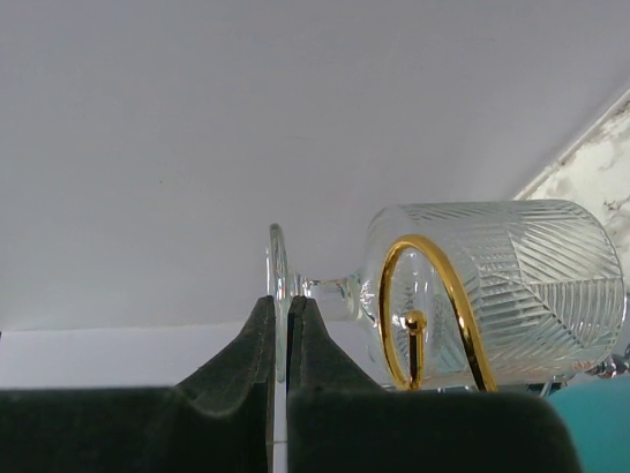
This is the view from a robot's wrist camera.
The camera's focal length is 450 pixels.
Between point (259, 368) and point (215, 440), the greater distance from the camera belongs to point (259, 368).
The picture puts point (119, 348) at a depth of 101 cm.
The camera sees point (615, 118) at a depth of 48 cm.
